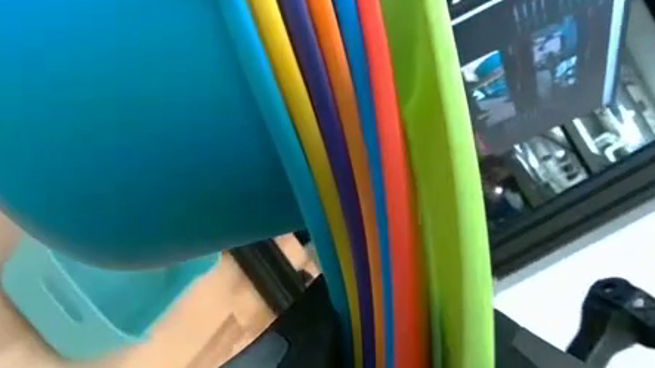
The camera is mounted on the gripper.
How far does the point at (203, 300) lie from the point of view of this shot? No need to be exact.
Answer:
0.47 metres
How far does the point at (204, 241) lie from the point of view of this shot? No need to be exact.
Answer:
0.09 metres
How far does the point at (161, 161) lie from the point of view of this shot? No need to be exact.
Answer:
0.08 metres
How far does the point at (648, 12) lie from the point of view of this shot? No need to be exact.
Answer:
2.76 metres
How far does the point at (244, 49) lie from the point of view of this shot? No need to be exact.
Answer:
0.07 metres
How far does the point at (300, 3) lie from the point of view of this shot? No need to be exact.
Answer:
0.07 metres
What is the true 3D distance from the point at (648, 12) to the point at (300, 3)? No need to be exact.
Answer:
3.41 metres
